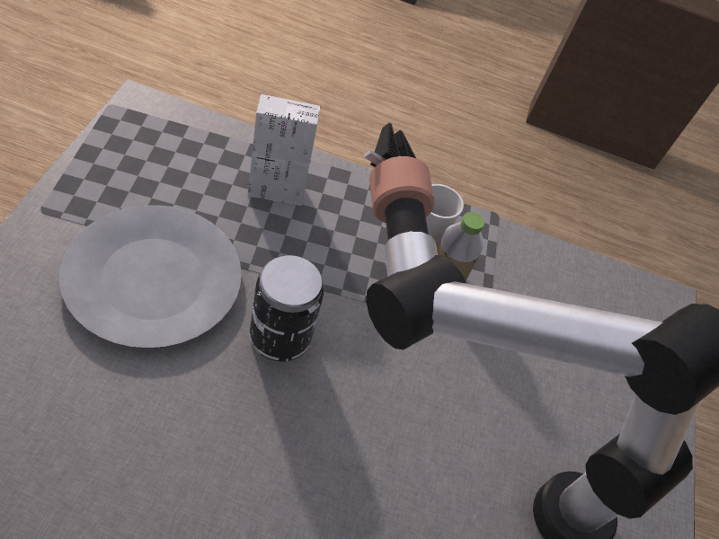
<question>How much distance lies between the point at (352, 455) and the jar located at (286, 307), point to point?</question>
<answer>206 mm</answer>
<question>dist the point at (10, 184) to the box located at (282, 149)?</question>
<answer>1080 mm</answer>
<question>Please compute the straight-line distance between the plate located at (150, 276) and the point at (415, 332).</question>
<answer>438 mm</answer>
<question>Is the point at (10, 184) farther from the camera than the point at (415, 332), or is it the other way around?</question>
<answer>the point at (10, 184)</answer>
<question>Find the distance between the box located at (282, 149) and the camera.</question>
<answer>1017 mm</answer>
